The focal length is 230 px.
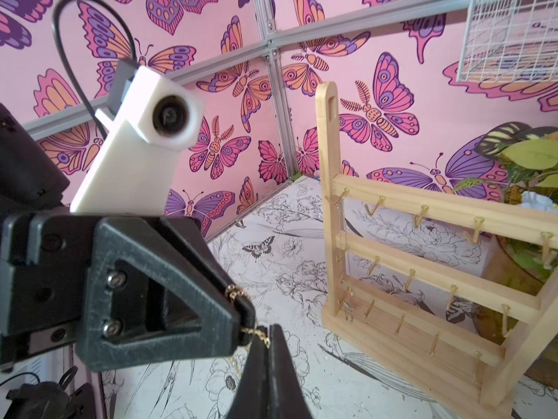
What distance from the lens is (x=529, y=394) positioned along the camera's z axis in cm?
32.2

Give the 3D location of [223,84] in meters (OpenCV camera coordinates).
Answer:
(-0.155, -0.320, 0.636)

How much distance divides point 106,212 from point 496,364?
40.9 cm

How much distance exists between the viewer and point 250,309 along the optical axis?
0.092 meters

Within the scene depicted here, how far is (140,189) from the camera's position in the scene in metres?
0.133

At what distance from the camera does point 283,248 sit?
0.595m

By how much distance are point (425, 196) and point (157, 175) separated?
236mm

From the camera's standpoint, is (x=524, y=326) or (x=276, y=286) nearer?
(x=524, y=326)

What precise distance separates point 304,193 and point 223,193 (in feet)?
0.854

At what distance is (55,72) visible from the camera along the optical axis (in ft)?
1.382

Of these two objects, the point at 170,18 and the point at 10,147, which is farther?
the point at 170,18

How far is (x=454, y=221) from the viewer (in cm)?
22.8

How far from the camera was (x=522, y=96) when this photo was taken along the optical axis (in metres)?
0.395

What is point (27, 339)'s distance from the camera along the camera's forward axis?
97 millimetres

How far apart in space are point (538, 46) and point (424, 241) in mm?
341

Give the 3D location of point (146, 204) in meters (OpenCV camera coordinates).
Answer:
(-0.081, -0.003, 0.140)

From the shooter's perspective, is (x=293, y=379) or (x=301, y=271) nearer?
(x=293, y=379)
